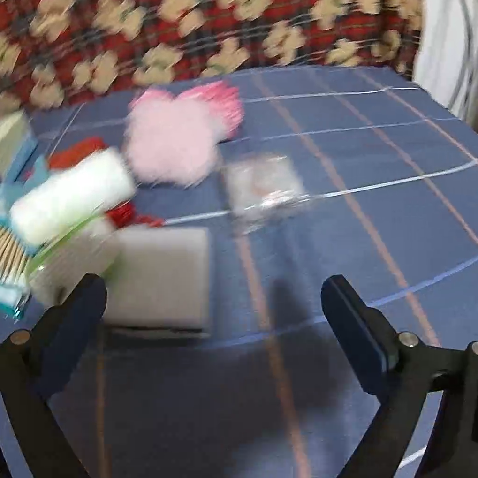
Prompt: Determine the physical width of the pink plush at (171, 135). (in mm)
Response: I'd estimate 70 millimeters.

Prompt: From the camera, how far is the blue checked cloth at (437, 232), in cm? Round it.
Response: Maybe 17 centimeters.

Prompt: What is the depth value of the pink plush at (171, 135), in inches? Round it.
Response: It's 8 inches away.

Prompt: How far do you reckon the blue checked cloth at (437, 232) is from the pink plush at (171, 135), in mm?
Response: About 215 millimeters, straight-line.

